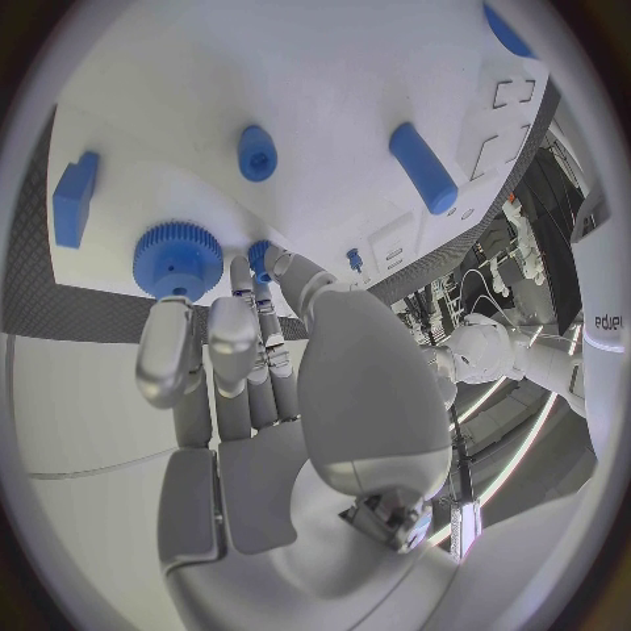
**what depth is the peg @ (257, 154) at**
Approx. 4.7 centimetres.

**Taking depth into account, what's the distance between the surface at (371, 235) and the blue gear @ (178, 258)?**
Approx. 16.5 centimetres.

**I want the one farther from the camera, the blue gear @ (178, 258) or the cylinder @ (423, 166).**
The blue gear.

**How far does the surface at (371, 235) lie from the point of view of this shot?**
Approx. 16.7 centimetres.

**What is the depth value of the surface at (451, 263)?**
Approx. 44.2 centimetres.

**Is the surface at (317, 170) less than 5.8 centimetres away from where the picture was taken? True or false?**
False.

